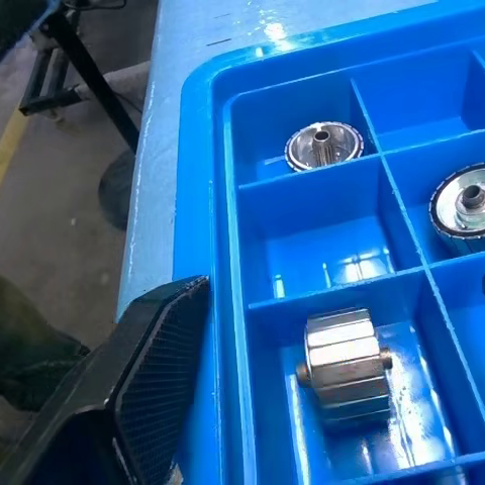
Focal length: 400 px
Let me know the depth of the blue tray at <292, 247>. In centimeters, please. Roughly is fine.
The blue tray at <292, 247> sits about 16 cm away.

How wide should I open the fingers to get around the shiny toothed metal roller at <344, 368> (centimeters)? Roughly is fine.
3 cm wide.

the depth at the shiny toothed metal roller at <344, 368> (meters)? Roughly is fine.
Looks like 0.11 m.

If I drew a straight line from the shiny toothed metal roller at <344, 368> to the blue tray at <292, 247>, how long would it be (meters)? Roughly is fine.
About 0.07 m, straight-line.

